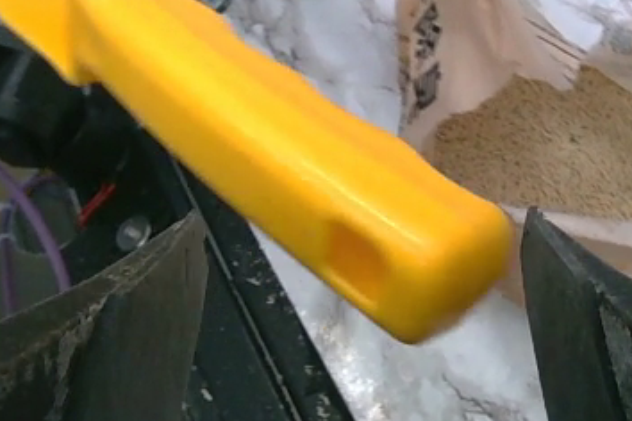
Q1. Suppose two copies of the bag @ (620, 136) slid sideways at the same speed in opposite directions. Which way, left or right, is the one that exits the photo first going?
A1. right

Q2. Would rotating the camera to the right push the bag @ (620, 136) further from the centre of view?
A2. no

